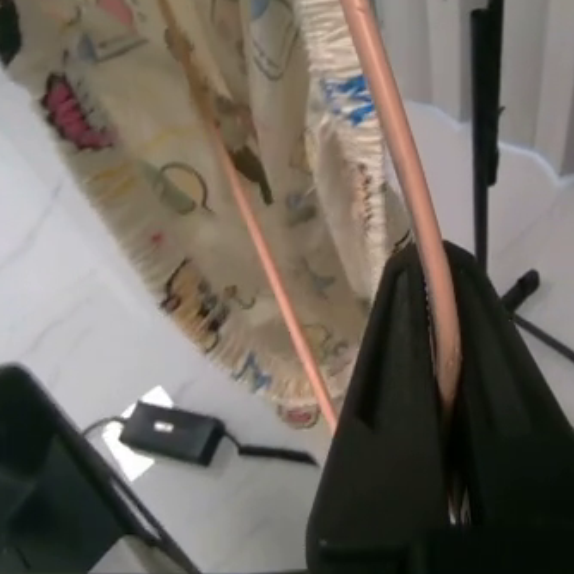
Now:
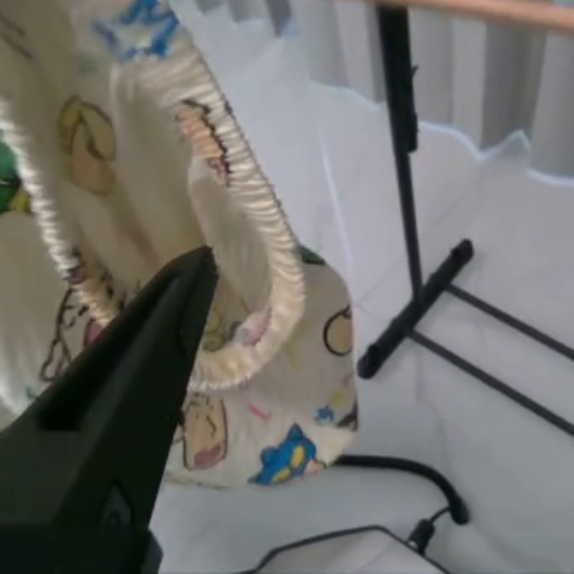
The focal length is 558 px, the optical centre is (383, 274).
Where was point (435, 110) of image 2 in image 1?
[517, 134]
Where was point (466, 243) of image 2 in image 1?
[533, 273]
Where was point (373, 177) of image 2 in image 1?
[449, 197]
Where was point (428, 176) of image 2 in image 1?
[504, 202]
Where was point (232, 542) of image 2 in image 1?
[285, 535]
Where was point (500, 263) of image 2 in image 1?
[568, 295]
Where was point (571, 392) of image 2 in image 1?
out of view
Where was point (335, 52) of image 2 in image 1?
[423, 71]
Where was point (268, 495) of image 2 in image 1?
hidden
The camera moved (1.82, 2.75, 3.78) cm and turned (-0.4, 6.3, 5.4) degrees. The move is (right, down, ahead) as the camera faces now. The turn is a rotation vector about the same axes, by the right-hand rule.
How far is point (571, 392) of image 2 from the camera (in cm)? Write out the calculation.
In image 1: out of view, so can't triangulate
Estimated depth ≈ 109.4 cm
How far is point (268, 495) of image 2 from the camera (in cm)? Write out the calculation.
In image 1: hidden, so can't triangulate
Estimated depth ≈ 102.5 cm
